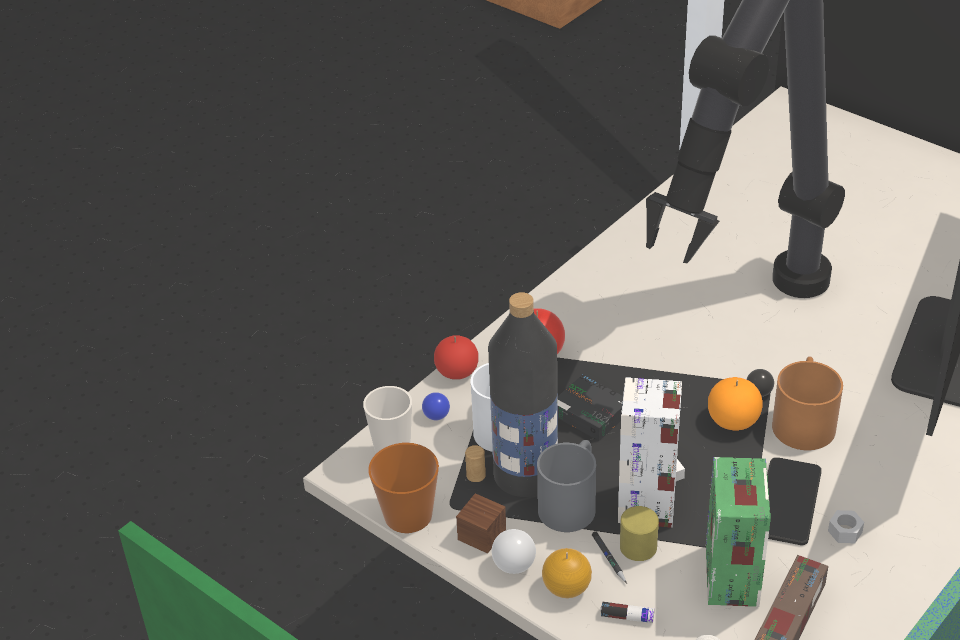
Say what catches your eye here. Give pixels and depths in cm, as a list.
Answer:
- nut (846, 520): 204.4 cm
- battery (627, 612): 193.4 cm

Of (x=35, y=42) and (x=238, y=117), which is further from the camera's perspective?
(x=35, y=42)

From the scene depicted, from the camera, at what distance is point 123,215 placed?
12.583ft

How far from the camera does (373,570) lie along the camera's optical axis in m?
2.957

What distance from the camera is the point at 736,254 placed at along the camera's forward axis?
8.144 feet

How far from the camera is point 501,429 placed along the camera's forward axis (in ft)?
6.685

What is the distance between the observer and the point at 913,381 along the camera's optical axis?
2234mm

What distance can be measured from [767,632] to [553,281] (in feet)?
2.476

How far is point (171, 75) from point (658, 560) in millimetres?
2727

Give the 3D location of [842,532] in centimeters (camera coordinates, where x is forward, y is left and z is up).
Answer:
(201.3, -46.7, -27.4)

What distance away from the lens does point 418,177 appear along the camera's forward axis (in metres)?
3.910

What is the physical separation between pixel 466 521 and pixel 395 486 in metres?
0.128

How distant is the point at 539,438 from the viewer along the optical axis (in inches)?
80.21

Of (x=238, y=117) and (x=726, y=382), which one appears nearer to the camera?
(x=726, y=382)

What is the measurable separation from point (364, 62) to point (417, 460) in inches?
96.13

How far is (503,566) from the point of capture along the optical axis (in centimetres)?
198.0

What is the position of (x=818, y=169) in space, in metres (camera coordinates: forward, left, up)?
(2.238, -0.485, 0.216)

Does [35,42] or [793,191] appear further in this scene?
[35,42]
